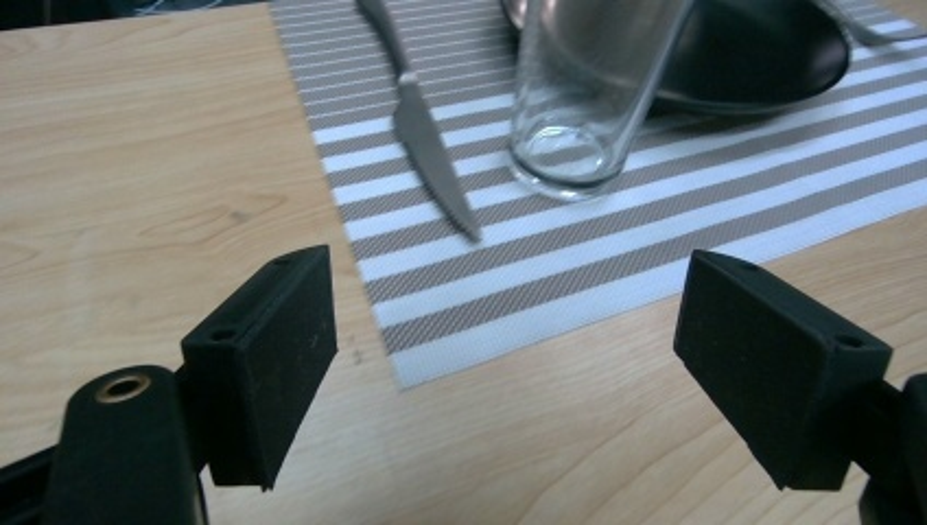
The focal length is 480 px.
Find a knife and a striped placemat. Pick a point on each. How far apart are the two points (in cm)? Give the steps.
Knife: pixel (414, 123), depth ≈ 25.1 cm
Striped placemat: pixel (748, 189), depth ≈ 23.9 cm
Offset across the image ≈ 17.4 cm
Depth offset = 25.1 - 23.9 = 1.2 cm
Total distance = sqrt(offset across the image^2 + depth offset^2) = sqrt(17.4^2 + 1.2^2) = 17.4 cm
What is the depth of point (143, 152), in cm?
23.4
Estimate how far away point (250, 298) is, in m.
0.08
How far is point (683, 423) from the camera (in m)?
0.17
